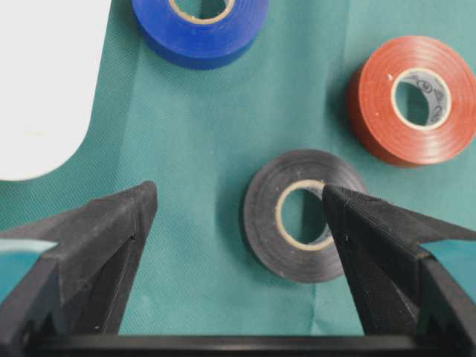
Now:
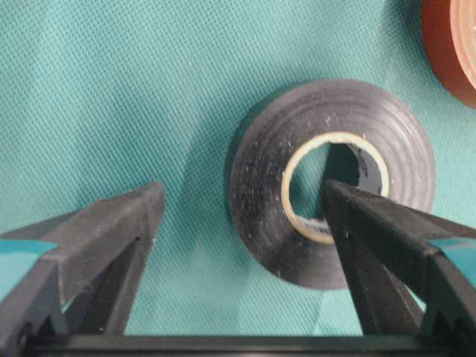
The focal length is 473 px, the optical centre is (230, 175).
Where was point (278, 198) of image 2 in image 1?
[274, 223]
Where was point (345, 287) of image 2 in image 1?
[328, 281]
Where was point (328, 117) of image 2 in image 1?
[298, 171]
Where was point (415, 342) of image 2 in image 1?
on the gripper
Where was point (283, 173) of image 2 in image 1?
[276, 207]
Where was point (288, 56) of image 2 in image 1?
[270, 143]
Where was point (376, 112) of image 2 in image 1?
[327, 166]
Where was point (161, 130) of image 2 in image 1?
[196, 193]
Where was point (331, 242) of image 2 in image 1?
[313, 251]
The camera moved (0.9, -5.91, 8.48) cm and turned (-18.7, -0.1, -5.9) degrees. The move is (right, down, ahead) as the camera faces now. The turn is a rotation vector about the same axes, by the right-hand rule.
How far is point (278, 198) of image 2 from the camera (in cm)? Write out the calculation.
In image 1: (274, 223)
Lens distortion: small
With the camera's turn undone = (274, 223) rotated by (18.7, 0.1, 5.9) degrees = (279, 71)
Parallax in y = 71 - 198 = -127 px
Pixels from centre = 71 - 175 = -104 px
Depth = (focal length * move down - pixels from centre * move ahead) / parallax = (473 * (-5.91) - (-104) * 8.48) / (-127) = (-2795.43 - (-881.92)) / (-127) = -1913.51 / (-127) = 15.1 cm
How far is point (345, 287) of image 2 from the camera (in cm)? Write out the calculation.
In image 1: (328, 281)
Lens distortion: small
With the camera's turn undone = (328, 281) rotated by (18.7, 0.1, 5.9) degrees = (323, 134)
Parallax in y = 134 - 287 = -153 px
Pixels from centre = 134 - 175 = -41 px
Depth = (focal length * move down - pixels from centre * move ahead) / parallax = (473 * (-5.91) - (-41) * 8.48) / (-153) = (-2795.43 - (-347.68)) / (-153) = -2447.75 / (-153) = 16.0 cm
